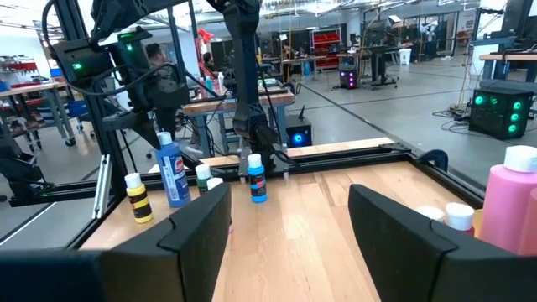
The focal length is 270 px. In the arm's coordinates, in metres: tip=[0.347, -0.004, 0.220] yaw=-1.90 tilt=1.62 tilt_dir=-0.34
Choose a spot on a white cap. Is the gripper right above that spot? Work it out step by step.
White cap: at (459, 219)
Spot straight below the gripper: below the picture
Gap right in the picture ≈ 0.192 m
Gap up in the picture ≈ 0.171 m
Picture right, in the arm's axes = (cos(yaw), sin(yaw)) = (cos(-1.90), sin(-1.90)) = (-0.323, -0.946)
Picture up, in the arm's axes = (-sin(yaw), cos(yaw)) = (0.946, -0.323)
Move = gap right * picture right + gap up * picture up = 0.192 * (-0.323, -0.946) + 0.171 * (0.946, -0.323) = (0.100, -0.237) m
New position = tip + move = (0.347, -0.004) + (0.100, -0.237) = (0.447, -0.241) m
Distance to move = sqrt(0.100^2 + (-0.237)^2) = 0.257 m
Lined up (within 0.02 m)? 0.257 >= 0.02, so no
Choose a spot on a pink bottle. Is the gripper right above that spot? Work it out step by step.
Pink bottle: at (512, 184)
Spot straight below the gripper: below the picture
Gap right in the picture ≈ 0.245 m
Gap up in the picture ≈ 0.170 m
Picture right, in the arm's axes = (cos(yaw), sin(yaw)) = (cos(-1.90), sin(-1.90)) = (-0.323, -0.946)
Picture up, in the arm's axes = (-sin(yaw), cos(yaw)) = (0.946, -0.323)
Move = gap right * picture right + gap up * picture up = 0.245 * (-0.323, -0.946) + 0.170 * (0.946, -0.323) = (0.082, -0.287) m
New position = tip + move = (0.347, -0.004) + (0.082, -0.287) = (0.429, -0.291) m
Distance to move = sqrt(0.082^2 + (-0.287)^2) = 0.298 m
Lined up (within 0.02 m)? 0.298 >= 0.02, so no
